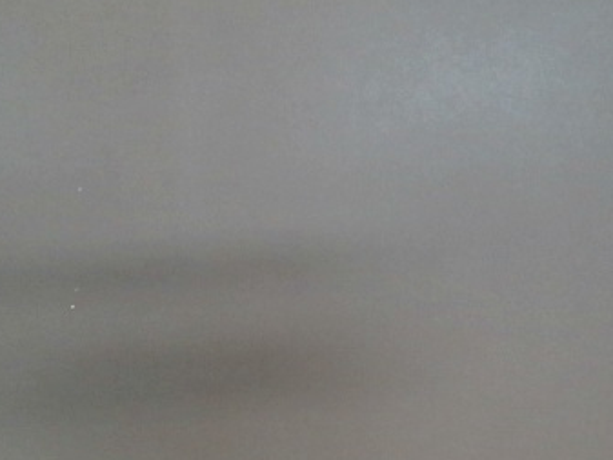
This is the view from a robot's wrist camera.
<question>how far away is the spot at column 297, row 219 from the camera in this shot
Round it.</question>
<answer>About 57 centimetres</answer>
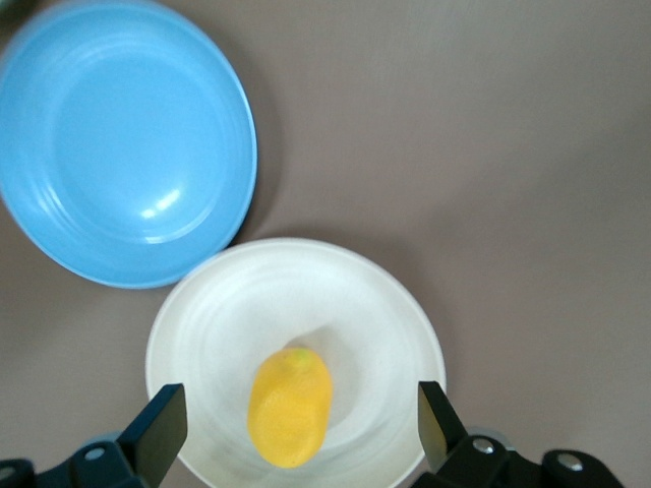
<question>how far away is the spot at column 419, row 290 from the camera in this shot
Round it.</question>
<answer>About 31 centimetres</answer>
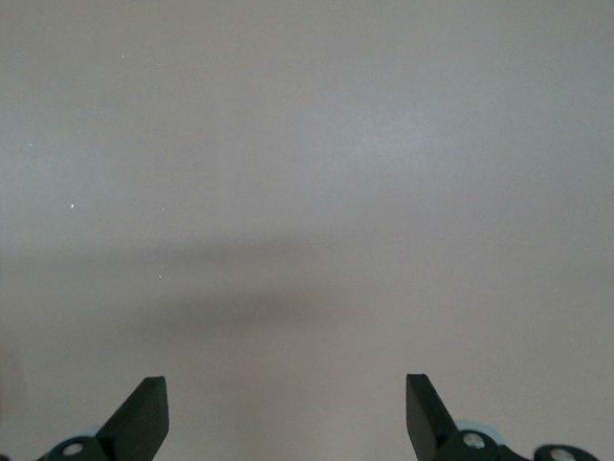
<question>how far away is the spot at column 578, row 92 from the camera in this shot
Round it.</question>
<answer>About 54 centimetres</answer>
